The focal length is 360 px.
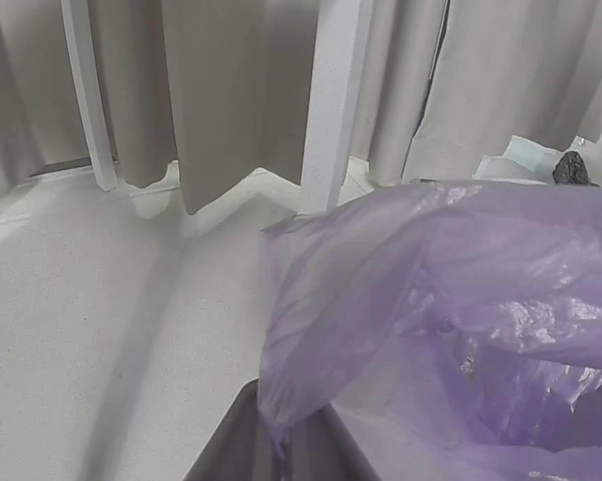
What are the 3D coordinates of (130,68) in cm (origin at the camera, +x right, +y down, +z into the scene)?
(-21.2, -21.3, 38.7)

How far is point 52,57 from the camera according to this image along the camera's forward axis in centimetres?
39.1

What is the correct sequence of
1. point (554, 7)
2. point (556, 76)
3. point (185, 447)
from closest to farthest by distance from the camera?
point (185, 447), point (554, 7), point (556, 76)

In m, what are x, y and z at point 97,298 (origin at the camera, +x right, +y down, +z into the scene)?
(-0.242, 0.074, 0.393)

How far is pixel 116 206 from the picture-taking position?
0.508 meters

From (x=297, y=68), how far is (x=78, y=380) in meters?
0.448

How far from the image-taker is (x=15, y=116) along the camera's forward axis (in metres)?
0.412

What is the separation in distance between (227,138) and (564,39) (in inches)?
27.34

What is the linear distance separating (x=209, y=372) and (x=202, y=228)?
21.4 centimetres

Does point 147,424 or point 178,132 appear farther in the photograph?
point 178,132

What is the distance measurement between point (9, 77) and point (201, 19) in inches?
12.25

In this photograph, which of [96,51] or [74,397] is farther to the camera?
[96,51]

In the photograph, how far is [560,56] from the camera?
59.1cm

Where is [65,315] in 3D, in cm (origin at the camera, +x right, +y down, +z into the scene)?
(-27.2, 9.4, 36.9)

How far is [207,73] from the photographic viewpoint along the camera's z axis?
0.370m

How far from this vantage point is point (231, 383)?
1.149 feet

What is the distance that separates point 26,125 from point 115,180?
0.551 ft

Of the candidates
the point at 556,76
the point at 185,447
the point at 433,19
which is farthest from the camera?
the point at 556,76

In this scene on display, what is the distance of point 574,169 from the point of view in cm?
41.4

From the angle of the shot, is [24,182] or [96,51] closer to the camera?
[96,51]

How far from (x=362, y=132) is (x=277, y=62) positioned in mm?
182

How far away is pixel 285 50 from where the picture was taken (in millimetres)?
422

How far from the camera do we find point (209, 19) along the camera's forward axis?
33.3 centimetres
